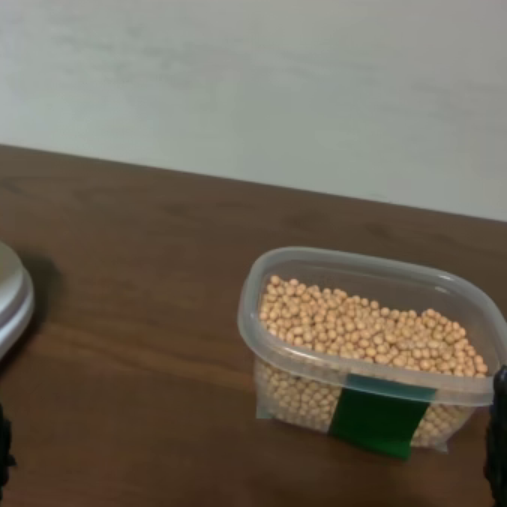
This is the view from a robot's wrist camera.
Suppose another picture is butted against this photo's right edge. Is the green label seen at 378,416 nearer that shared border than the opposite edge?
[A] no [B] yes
B
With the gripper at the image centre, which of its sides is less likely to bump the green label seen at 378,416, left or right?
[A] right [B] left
B
